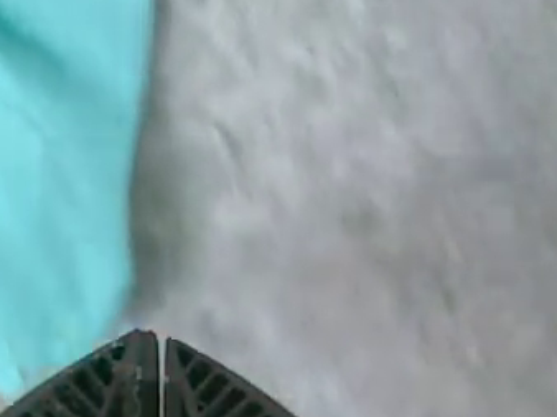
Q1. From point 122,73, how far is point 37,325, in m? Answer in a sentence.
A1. As the crow flies, point 122,73 to point 37,325 is 0.075 metres.

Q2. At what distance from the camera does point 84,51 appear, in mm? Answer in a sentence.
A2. Point 84,51 appears at a camera distance of 208 millimetres.

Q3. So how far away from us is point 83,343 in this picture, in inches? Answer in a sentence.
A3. The camera sees point 83,343 at a depth of 8.1 inches.

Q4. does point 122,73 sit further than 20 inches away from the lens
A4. No

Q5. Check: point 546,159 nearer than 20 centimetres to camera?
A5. No

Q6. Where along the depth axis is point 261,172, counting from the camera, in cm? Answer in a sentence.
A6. The estimated depth of point 261,172 from the camera is 22.1 centimetres.

